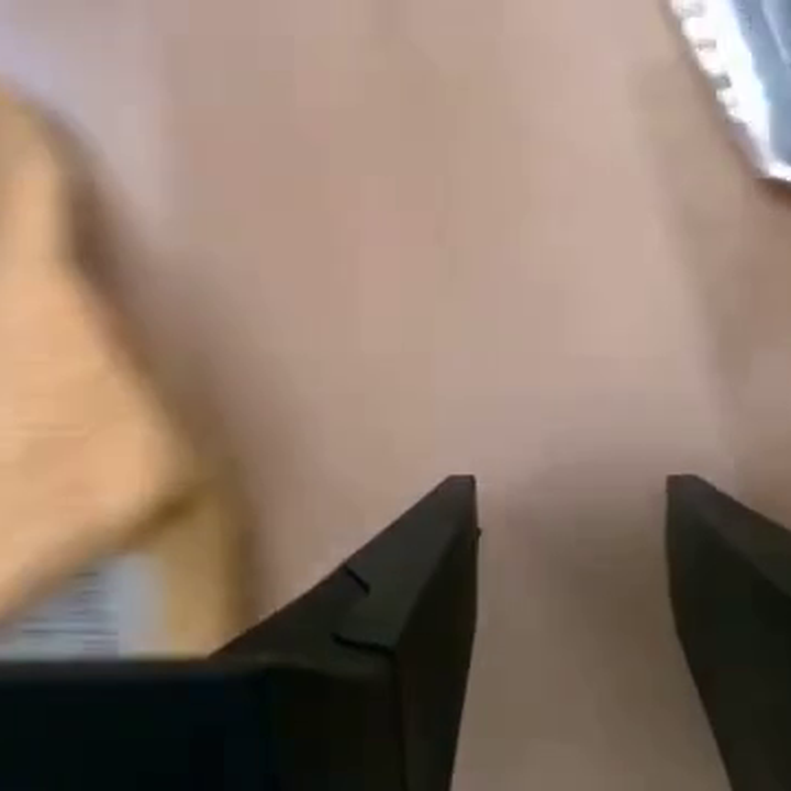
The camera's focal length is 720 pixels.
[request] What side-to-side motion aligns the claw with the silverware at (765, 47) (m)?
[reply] 0.036 metres to the right.
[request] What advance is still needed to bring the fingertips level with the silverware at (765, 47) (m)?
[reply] About 0.043 metres.
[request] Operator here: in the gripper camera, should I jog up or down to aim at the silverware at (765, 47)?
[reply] Up.
